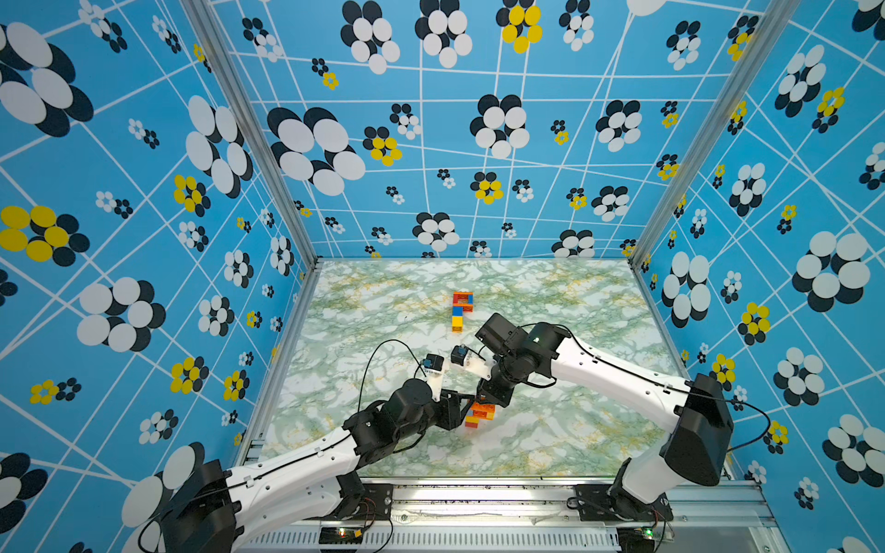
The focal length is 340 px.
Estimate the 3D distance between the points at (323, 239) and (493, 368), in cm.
81.2
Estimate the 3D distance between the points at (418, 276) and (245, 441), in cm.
67.9
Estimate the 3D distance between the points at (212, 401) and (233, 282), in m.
0.281
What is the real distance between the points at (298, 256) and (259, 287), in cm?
26.2
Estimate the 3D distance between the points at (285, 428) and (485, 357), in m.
0.567
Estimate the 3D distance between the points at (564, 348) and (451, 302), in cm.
57.9
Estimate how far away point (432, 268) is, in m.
1.202
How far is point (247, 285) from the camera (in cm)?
90.2
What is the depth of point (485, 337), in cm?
63.6
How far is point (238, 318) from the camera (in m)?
0.863
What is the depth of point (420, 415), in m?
0.612
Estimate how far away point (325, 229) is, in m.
1.165
